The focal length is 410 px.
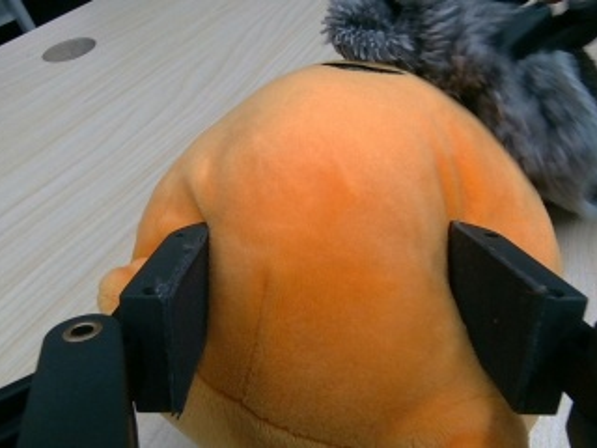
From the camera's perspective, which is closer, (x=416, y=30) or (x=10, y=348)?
(x=416, y=30)

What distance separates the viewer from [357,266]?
0.080 m

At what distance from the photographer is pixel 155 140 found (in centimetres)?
26.5

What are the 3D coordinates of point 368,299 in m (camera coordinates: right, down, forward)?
(0.014, 0.015, 0.078)

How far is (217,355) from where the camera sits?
8.6cm

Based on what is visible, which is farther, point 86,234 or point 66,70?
point 66,70

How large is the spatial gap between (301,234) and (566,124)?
0.108 meters

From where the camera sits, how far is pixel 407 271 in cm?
8.1

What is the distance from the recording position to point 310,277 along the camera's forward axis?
0.262 feet

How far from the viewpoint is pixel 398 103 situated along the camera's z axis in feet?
0.304

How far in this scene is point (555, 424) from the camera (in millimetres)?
128

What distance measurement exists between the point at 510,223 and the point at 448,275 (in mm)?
22

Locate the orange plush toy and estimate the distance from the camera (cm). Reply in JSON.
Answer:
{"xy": [338, 243], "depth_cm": 8.1}

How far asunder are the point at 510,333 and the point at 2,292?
22.0 cm

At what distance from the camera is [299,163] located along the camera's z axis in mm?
84

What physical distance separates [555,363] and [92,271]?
0.194 meters

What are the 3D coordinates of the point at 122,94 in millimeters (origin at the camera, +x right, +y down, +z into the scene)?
(-136, -100, 311)

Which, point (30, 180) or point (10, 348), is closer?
point (10, 348)
